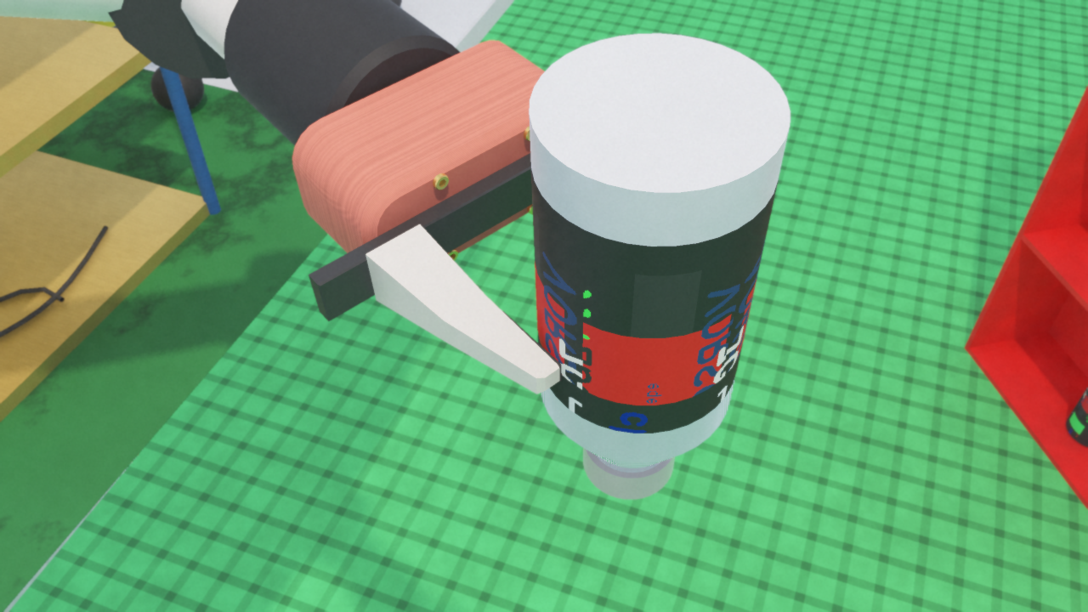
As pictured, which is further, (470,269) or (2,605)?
(470,269)

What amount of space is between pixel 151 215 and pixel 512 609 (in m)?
0.90

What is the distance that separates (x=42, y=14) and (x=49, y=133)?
26.5 centimetres

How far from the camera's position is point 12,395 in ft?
2.06

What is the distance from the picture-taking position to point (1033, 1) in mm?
2768

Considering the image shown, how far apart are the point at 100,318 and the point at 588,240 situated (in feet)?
1.93

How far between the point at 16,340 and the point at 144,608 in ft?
3.00

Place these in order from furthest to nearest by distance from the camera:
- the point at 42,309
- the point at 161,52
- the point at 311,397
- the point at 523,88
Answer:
the point at 311,397 > the point at 42,309 > the point at 161,52 > the point at 523,88

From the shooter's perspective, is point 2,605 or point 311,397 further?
point 311,397

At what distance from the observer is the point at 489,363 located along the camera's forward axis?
25.2cm

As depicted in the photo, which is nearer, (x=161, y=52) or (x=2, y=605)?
(x=161, y=52)

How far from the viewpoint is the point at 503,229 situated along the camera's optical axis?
2047mm

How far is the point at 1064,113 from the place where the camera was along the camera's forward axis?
2.36 m

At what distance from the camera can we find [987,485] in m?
1.58

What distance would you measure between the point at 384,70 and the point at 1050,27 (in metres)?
2.88

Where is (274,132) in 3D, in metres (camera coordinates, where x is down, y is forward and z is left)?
(-0.158, 0.857, 0.245)

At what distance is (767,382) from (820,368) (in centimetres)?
10.9

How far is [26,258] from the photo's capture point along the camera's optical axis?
71.9cm

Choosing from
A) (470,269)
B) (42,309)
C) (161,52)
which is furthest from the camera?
(470,269)

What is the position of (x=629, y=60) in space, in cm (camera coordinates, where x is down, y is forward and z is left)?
(-5.6, 21.6, -2.0)

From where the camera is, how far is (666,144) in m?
0.20

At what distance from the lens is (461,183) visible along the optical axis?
0.28 m

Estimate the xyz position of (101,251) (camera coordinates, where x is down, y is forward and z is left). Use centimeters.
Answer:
(-4.2, 72.5, 34.0)
